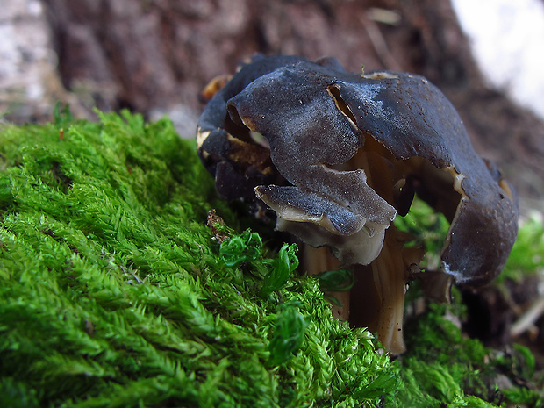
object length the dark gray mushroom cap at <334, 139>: 5 centimetres
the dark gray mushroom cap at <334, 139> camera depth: 8 centimetres
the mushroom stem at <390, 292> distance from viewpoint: 9 centimetres
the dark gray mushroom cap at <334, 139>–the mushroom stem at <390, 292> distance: 3 centimetres
